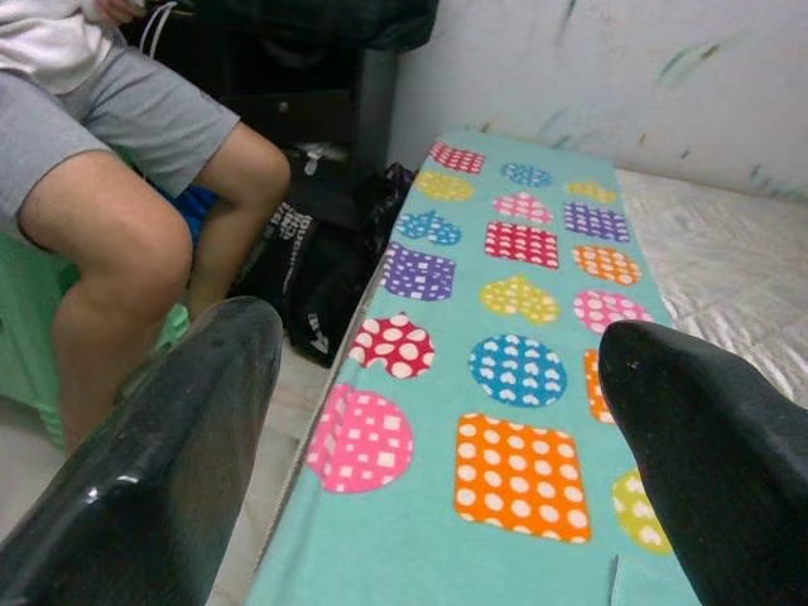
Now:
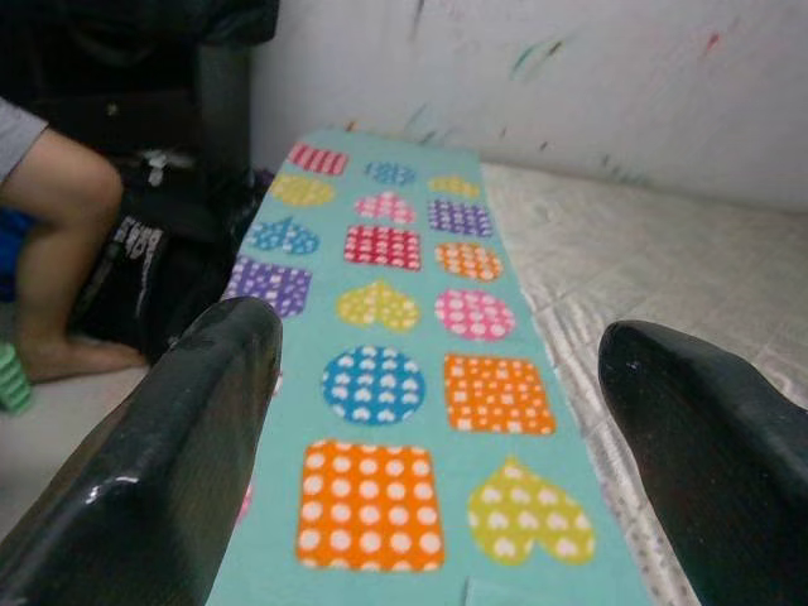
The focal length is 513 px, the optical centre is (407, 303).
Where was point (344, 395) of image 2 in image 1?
[490, 376]
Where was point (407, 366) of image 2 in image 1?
[549, 357]
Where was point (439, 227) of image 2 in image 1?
[576, 230]
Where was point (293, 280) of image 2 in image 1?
[439, 268]
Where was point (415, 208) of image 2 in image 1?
[552, 210]
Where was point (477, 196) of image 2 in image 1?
[613, 201]
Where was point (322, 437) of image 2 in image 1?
[473, 410]
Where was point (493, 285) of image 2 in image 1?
[631, 290]
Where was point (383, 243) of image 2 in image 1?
[521, 240]
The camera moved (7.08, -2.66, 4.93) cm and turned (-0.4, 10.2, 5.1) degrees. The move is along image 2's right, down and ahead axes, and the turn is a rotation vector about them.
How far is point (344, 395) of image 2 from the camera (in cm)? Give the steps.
In image 1: (490, 376)
Lens distortion: small
Without the rotation = (490, 376) rotated by (0.4, -10.2, -5.1) degrees = (404, 368)
Parallax in x = 404 - 344 = 60 px
Pixels from centre = 404 - 407 = -3 px
Depth = (focal length * move right - pixels from centre * move ahead) / parallax = (513 * 7.08 - (-3) * 4.93) / 60 = (3632.04 - (-14.79)) / 60 = 3646.83 / 60 = 60.8 cm
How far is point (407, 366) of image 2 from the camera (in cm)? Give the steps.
In image 1: (549, 357)
Lens distortion: small
Without the rotation = (549, 357) rotated by (0.4, -10.2, -5.1) degrees = (458, 343)
Parallax in x = 458 - 407 = 51 px
Pixels from centre = 458 - 407 = 51 px
Depth = (focal length * move right - pixels from centre * move ahead) / parallax = (513 * 7.08 - 51 * 4.93) / 51 = (3632.04 - 251.43) / 51 = 3380.61 / 51 = 66.3 cm
